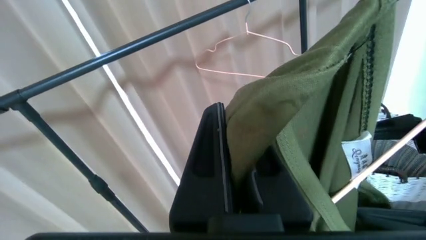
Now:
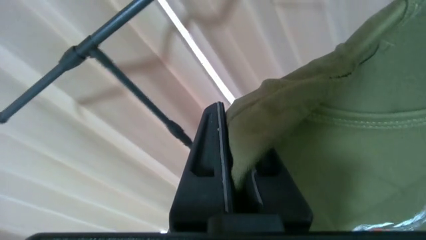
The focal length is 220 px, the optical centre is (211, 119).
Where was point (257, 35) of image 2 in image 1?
[186, 100]
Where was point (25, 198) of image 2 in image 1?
out of view
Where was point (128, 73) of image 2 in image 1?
[52, 122]
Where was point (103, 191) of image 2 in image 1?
out of view
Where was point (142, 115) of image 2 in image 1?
[60, 164]
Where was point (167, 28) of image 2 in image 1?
[104, 86]
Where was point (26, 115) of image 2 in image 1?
out of view
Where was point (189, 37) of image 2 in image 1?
[124, 96]
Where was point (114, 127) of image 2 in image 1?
[22, 177]
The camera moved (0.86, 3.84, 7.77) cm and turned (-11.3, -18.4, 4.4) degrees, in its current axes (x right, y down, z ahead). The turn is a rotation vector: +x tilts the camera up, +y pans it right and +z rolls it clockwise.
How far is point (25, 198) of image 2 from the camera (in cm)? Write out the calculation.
Match in image 1: out of view, so can't triangulate
Depth by eye ≈ 94.0 cm
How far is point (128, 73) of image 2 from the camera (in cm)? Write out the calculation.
Match in image 1: (52, 122)
Lens distortion: small
With the camera's turn undone = (52, 122) rotated by (11.3, 18.4, -4.4) degrees = (140, 89)
Parallax in y = 89 − 73 = 16 px
Pixels from centre = 89 − 119 = -30 px
Depth = (focal length × move down − pixels from centre × move ahead) ÷ parallax = (220 × 3.84 − (-30) × 7.77) ÷ 16 = (844.8 − (-233.1)) ÷ 16 = 1077.9 ÷ 16 = 67.4 cm
